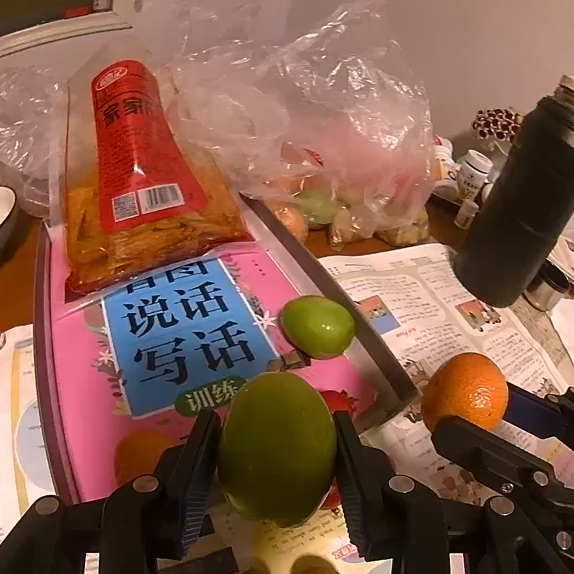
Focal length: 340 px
Distance of the large green fruit at (277, 448) relative to the pink book at (174, 340)? Tell me briefly.

roughly 16.9 centimetres

Distance of the orange-coloured fruit at (138, 453) relative to the tray at (381, 365)? Tell me briefly.

roughly 17.0 centimetres

Distance of the black thermos at (527, 202) relative to the red label at (141, 186)? Tell me briefly.

roughly 36.5 centimetres

I need the width of the smaller green fruit at (318, 327). Tell me briefly.

Around 5.4 centimetres across.

For a two-finger grasp, how wide is the large green fruit at (277, 448)? Tell me briefly.

Roughly 3.6 centimetres.

